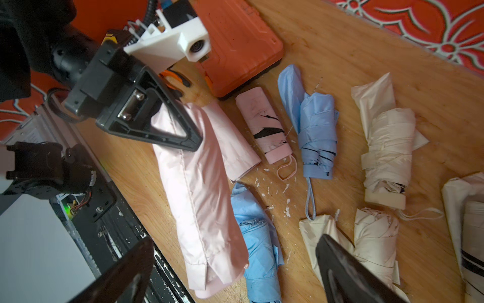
Robot, is the pink umbrella at 261,125 under 400 mm from your finger tips?
a) Yes
b) No
-> a)
Left/right offset of the smooth pale pink sleeve at 199,188 with respect to the end effector?
a) left by 36 mm
b) right by 36 mm
-> a)
How far does the hand have to reach forward to get level with the smooth pale pink sleeve at 199,188?
a) 63 mm
b) 26 mm
c) 98 mm
d) 40 mm
-> a)
